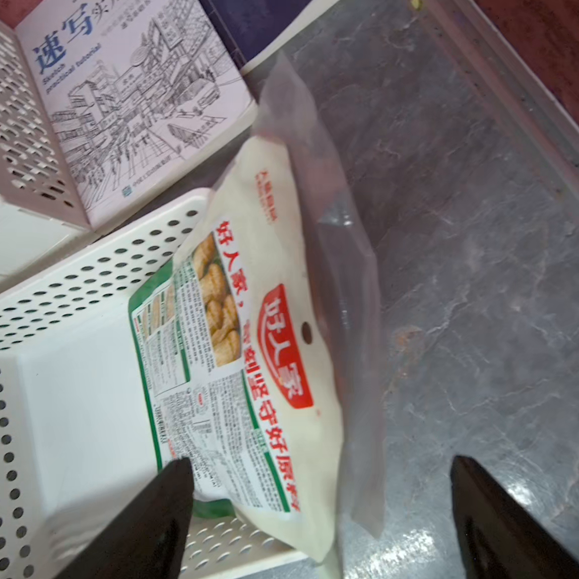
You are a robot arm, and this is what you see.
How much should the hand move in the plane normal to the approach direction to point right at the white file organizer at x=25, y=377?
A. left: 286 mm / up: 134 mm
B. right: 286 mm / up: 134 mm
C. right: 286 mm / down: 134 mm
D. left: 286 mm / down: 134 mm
D. left: 286 mm / down: 134 mm
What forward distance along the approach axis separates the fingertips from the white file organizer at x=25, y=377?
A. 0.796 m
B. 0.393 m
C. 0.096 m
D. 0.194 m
D. 0.194 m
